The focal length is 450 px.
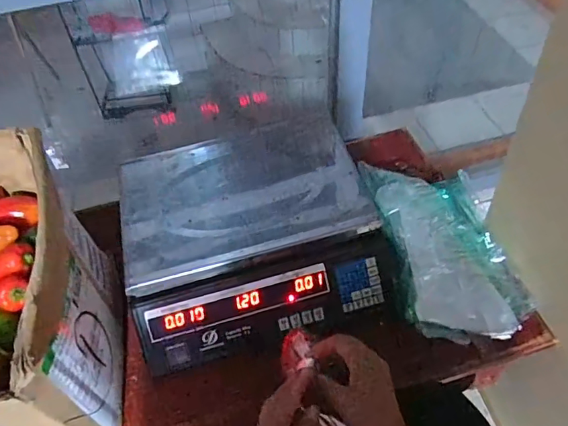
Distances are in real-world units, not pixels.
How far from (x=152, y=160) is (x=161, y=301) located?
228mm

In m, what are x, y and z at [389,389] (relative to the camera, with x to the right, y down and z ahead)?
(0.105, 0.177, 0.454)

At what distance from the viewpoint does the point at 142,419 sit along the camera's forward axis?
564mm

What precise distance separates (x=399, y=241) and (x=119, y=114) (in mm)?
1786

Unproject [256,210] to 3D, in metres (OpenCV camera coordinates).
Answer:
(-0.037, -0.003, 0.619)

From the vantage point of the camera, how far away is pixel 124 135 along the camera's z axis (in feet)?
7.461

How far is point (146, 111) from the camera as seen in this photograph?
2.026 m

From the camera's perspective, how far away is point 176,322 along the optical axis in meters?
0.582

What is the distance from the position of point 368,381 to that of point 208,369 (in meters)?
0.223

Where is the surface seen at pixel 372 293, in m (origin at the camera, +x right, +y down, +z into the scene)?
(0.119, 0.109, 0.613)

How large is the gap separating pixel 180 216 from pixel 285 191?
0.490ft

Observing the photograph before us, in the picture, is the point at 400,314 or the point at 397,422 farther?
the point at 400,314

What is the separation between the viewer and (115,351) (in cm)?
57.6

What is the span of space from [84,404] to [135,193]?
288mm

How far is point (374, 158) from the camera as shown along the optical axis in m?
0.830

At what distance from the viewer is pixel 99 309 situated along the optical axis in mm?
539

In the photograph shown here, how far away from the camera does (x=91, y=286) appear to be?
53.0cm

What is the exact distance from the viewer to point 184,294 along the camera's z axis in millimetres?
586

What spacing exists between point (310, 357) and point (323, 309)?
0.106 metres

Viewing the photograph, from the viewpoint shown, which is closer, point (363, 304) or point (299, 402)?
point (299, 402)

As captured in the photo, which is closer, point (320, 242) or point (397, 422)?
point (397, 422)
